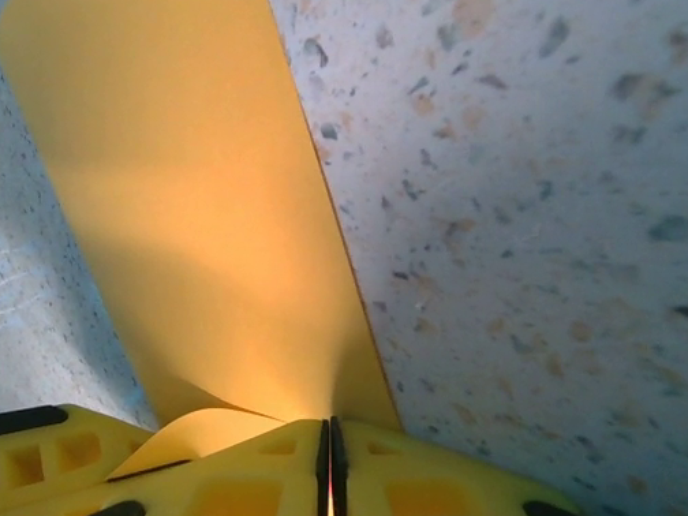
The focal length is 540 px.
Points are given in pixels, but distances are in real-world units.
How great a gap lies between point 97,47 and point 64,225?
71 mm

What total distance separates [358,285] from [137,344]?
9.5 cm

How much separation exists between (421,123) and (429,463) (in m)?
0.045

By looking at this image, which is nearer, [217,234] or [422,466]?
[422,466]

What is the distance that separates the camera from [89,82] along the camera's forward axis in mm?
117

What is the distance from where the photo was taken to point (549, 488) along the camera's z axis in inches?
2.64

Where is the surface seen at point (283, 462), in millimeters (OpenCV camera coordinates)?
(-8, 28, 73)

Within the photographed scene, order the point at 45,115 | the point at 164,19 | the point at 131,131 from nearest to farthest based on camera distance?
1. the point at 164,19
2. the point at 131,131
3. the point at 45,115

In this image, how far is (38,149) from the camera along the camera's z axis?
0.154 m

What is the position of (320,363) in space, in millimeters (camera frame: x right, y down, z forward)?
(-4, 18, 92)

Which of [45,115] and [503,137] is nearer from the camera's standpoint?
[503,137]

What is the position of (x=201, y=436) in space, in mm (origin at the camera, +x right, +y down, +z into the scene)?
(-35, 44, 131)

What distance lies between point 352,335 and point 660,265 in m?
0.045

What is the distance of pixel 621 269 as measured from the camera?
0.175ft

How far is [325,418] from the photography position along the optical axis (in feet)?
0.318

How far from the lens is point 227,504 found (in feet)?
0.233

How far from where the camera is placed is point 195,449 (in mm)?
133

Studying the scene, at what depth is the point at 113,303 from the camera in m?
0.152

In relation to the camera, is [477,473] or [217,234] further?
[217,234]

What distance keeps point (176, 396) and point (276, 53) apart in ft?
0.332

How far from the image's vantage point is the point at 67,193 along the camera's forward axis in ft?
0.490

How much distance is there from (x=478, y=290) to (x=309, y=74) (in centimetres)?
3.6

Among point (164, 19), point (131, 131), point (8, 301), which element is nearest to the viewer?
point (164, 19)
